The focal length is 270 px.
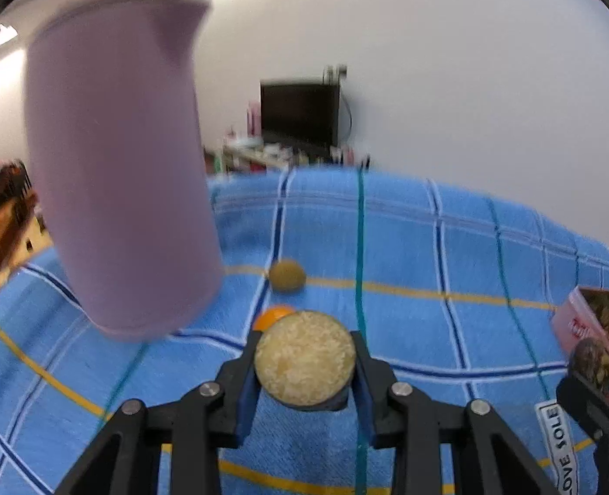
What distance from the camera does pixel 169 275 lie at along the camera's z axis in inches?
6.32

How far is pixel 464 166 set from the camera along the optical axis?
1.130 meters

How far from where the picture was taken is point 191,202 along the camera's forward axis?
0.164 m

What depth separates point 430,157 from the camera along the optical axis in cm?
125.3

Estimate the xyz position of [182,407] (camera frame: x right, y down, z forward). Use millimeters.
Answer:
(-37, 47, 63)

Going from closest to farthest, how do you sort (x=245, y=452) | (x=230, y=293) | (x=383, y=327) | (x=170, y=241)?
(x=245, y=452), (x=170, y=241), (x=383, y=327), (x=230, y=293)

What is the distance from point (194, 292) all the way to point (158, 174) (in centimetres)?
8.9

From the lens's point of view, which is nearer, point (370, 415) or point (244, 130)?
point (370, 415)

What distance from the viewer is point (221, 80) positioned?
2.490 m

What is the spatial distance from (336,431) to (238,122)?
2.863 metres

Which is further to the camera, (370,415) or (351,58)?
(351,58)

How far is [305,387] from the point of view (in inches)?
3.12

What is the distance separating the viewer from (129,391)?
12.3 centimetres

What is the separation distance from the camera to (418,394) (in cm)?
6.9

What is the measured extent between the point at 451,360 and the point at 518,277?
152mm

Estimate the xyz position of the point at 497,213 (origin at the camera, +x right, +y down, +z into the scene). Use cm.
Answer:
(22.1, -4.5, 24.6)

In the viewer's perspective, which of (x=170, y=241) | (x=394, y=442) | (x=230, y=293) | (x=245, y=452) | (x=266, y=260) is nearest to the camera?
(x=394, y=442)

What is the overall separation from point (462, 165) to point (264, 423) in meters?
1.407

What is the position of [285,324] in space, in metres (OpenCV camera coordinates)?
(-0.007, 0.029, 0.098)

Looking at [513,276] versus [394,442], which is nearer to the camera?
[394,442]

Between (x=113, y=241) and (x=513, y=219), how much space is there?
378 mm

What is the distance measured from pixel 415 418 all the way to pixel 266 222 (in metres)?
0.223

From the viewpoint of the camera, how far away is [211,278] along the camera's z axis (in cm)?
19.8
